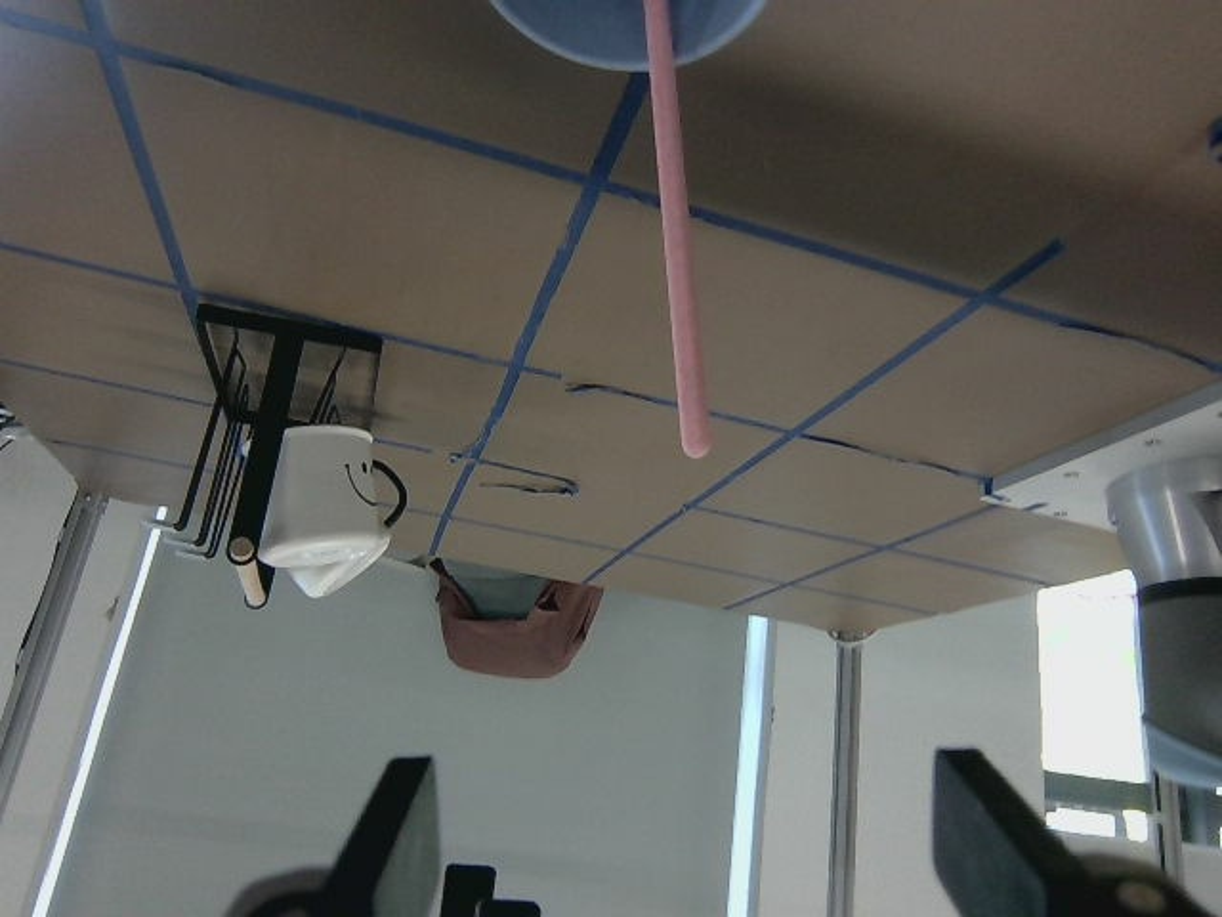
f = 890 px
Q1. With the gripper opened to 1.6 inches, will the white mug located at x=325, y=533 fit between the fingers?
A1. no

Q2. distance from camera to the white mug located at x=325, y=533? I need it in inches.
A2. 25.0 inches.

